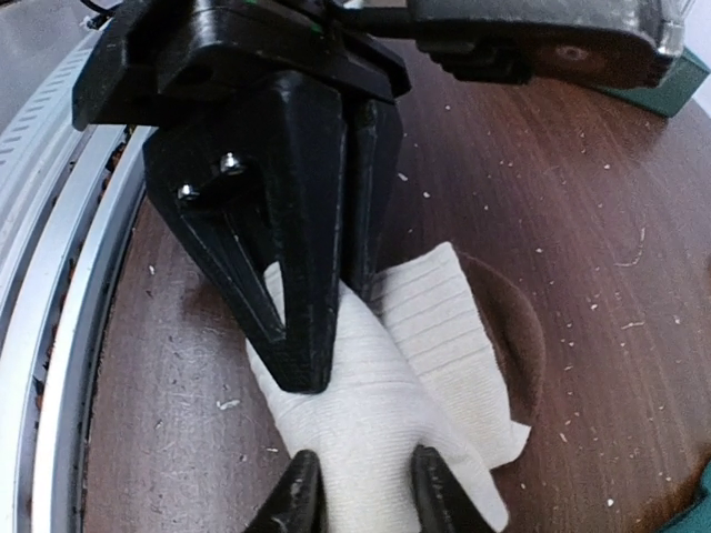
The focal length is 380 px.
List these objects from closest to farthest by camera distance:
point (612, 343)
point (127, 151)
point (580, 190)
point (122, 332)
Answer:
point (122, 332) → point (612, 343) → point (127, 151) → point (580, 190)

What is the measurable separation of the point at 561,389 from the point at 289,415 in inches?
4.31

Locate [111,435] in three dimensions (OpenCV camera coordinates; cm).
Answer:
(-8.6, 6.0, 10.2)

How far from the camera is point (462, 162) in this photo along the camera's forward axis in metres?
0.198

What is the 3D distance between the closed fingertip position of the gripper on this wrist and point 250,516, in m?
0.045

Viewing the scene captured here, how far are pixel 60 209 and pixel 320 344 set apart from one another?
0.159m

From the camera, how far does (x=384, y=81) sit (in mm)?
110

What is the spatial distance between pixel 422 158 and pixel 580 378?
13.5 centimetres

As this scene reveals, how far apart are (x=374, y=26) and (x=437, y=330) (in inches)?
3.69

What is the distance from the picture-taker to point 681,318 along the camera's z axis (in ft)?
0.538

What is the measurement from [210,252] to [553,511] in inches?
5.87

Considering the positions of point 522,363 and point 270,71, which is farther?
point 522,363

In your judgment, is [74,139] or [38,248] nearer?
[38,248]

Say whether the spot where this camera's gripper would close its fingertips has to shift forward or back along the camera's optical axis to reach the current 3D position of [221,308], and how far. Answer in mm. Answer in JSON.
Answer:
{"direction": "forward", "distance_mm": 43}

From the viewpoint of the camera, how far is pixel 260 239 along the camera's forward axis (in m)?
0.109

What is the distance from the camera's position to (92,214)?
0.502 ft

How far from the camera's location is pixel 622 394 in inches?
5.33

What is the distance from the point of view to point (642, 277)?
0.574 feet

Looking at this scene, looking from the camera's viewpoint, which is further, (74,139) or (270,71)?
(74,139)

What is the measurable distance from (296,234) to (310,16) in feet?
0.191

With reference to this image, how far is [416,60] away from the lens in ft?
0.858

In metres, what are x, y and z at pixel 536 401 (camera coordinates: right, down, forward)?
(0.069, 0.054, 0.130)

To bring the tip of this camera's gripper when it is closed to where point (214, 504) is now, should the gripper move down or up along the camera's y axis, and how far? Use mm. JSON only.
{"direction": "down", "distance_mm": 22}

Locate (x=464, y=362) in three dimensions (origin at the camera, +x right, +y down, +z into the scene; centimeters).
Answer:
(3.3, 3.1, 11.4)

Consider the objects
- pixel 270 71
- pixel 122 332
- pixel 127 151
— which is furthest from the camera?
pixel 127 151

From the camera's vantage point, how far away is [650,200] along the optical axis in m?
0.217

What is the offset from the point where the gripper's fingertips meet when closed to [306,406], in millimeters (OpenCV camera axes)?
(-16, -18, 0)
